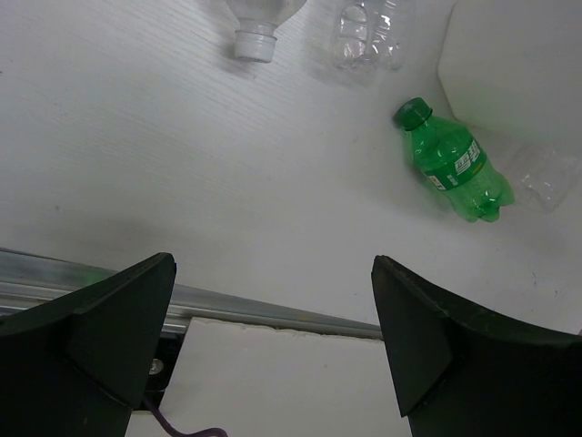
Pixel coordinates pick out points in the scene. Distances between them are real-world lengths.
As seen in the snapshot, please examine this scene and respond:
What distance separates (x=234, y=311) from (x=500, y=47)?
0.354m

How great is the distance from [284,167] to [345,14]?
0.489ft

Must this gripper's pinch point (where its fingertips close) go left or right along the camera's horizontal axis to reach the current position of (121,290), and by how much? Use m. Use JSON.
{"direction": "left", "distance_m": 0.042}

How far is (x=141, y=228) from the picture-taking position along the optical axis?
326mm

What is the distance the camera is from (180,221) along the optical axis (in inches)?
13.24

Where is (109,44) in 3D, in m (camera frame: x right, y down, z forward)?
(-0.132, -0.134, 0.268)

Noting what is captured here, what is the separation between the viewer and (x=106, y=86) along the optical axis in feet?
0.908

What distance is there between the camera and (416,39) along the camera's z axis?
35.2 centimetres

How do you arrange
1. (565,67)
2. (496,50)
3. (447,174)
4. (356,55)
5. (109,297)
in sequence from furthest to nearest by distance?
(447,174) > (356,55) > (496,50) > (565,67) > (109,297)

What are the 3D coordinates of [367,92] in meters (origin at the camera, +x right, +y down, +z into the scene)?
(0.084, -0.129, 0.355)

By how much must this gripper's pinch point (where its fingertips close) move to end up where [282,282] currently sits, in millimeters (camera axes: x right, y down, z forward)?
(3, 51, 253)

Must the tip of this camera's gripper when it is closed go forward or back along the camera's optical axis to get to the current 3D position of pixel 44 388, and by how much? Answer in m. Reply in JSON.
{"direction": "back", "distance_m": 0.078}

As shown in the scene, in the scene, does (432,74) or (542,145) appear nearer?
(542,145)

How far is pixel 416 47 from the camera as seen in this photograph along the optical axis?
0.355 meters

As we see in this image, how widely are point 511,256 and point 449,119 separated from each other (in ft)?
0.857

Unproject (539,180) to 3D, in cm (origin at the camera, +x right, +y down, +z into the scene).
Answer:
(35.6, -5.7, 49.1)

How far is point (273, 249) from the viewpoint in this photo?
0.382 metres

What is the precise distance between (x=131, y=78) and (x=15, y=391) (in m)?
0.270

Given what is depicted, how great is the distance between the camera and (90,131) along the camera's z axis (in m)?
0.284

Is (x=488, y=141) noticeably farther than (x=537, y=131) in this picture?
Yes

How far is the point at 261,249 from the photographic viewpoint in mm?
378

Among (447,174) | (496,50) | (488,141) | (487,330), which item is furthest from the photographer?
(488,141)

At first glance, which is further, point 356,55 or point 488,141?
point 488,141

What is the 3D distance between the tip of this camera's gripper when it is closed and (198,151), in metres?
0.200

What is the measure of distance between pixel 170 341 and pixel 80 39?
0.285 m

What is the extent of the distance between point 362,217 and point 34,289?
0.334m

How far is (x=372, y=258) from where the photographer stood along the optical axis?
1.428 ft
